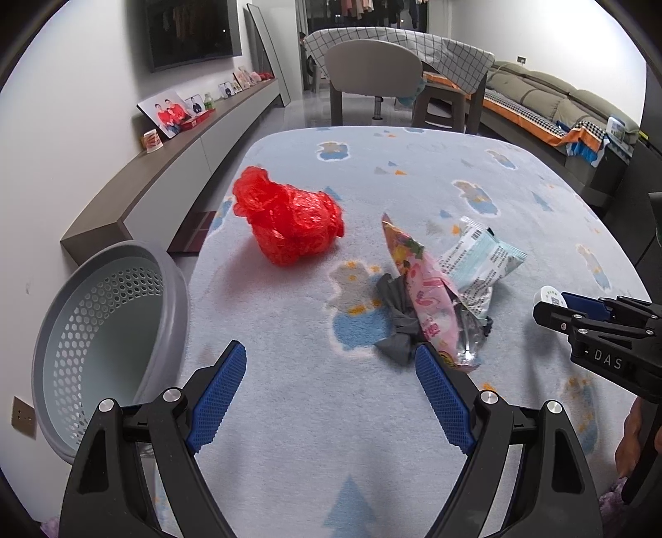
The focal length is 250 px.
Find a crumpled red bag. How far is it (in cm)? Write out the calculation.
Pixel: (290, 219)
Edges: (268, 259), (297, 188)
Size in the image = √((297 − 268)² + (259 − 188)²) = 77 px
True size ≈ 6.6 cm
Depth = focal length × true size ÷ size in the image = 250 × 6.6 ÷ 77 = 21.4 cm
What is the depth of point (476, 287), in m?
0.167
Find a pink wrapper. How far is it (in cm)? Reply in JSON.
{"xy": [430, 294], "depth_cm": 15.7}
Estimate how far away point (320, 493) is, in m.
0.110
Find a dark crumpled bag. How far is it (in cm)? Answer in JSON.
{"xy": [393, 327], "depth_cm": 18.2}
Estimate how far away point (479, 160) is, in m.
0.382
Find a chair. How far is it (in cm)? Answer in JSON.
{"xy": [372, 79], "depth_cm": 69.6}
